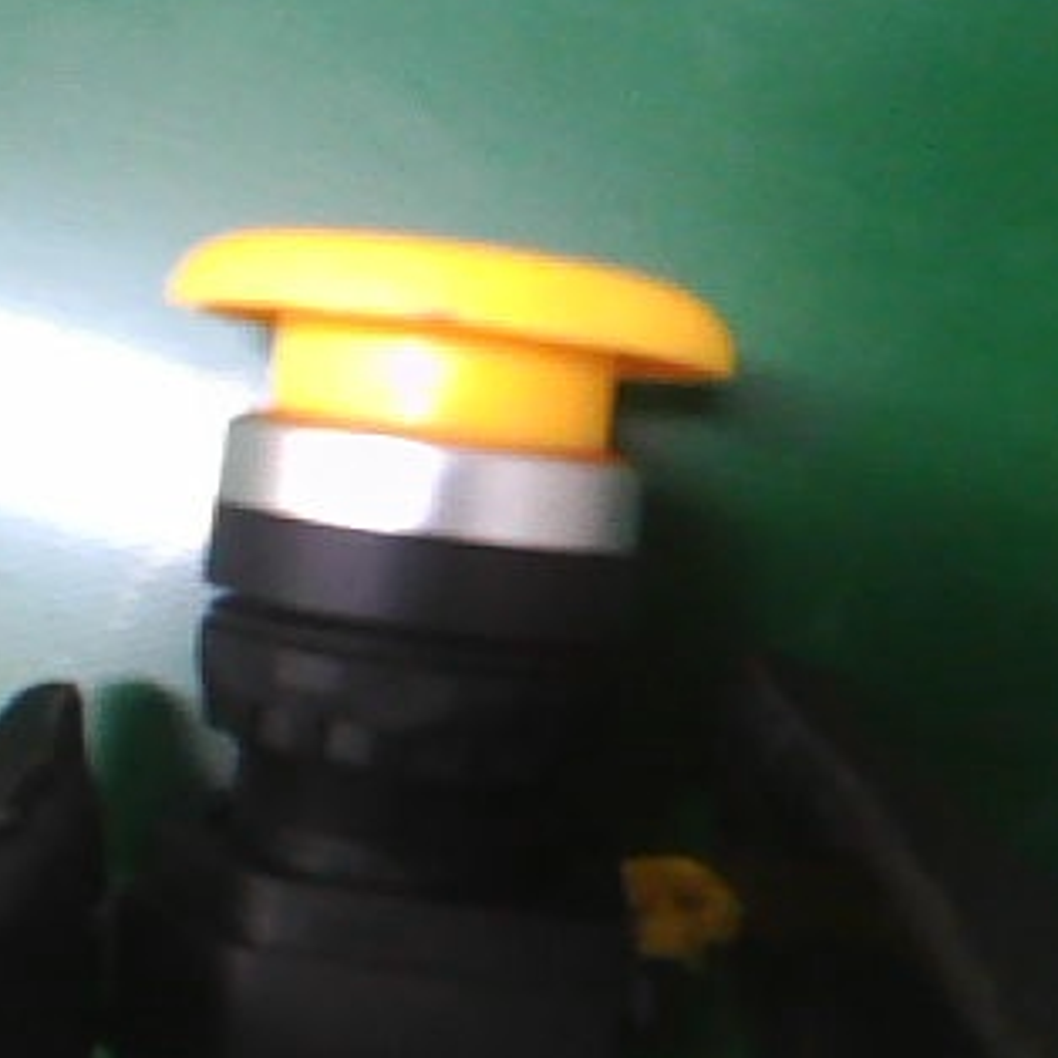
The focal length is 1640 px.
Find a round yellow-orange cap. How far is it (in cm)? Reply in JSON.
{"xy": [439, 338], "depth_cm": 9.5}
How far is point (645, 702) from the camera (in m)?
0.117
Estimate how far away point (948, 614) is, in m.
0.117
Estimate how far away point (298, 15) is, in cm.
12.4
